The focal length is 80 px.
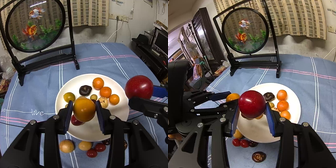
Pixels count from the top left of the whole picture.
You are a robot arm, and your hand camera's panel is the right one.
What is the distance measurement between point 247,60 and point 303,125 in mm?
650

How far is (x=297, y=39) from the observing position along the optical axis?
0.747m

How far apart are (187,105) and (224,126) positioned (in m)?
0.080

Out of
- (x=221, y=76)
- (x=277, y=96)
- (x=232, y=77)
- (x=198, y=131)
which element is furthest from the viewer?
(x=221, y=76)

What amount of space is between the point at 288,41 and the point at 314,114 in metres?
0.942

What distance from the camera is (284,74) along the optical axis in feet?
1.380

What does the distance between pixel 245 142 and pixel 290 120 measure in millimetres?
173

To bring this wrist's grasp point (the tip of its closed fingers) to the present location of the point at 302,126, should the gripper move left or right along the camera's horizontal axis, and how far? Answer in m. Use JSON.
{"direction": "right", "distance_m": 0.047}

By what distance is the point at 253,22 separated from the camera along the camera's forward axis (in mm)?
313

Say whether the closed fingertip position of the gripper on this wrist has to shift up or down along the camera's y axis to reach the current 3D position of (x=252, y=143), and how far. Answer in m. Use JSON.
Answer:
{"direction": "down", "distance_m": 0.156}

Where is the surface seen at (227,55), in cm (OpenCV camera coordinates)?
(-17.5, -20.4, 53.3)

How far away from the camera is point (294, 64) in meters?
0.435

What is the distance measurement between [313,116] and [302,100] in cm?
8.3

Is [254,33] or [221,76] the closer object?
[254,33]

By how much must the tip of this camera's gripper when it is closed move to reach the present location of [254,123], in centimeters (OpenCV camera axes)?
(0.7, 11.0, 14.5)

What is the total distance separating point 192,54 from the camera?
2.257 meters

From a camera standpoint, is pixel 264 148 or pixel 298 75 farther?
pixel 298 75

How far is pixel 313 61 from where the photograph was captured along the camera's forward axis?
38.8cm

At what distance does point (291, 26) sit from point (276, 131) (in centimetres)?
94.5

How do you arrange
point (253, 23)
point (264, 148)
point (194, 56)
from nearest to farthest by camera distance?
point (264, 148) < point (253, 23) < point (194, 56)

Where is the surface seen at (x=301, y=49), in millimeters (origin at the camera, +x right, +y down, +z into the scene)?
(642, -449, 813)

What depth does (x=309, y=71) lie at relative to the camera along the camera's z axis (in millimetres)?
348

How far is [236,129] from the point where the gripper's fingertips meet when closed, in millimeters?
187

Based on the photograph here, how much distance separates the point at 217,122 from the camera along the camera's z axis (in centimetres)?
6.9

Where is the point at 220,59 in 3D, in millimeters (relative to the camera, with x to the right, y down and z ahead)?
(-660, -512, 1527)

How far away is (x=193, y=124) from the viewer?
0.223ft

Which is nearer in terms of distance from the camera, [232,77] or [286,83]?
[286,83]
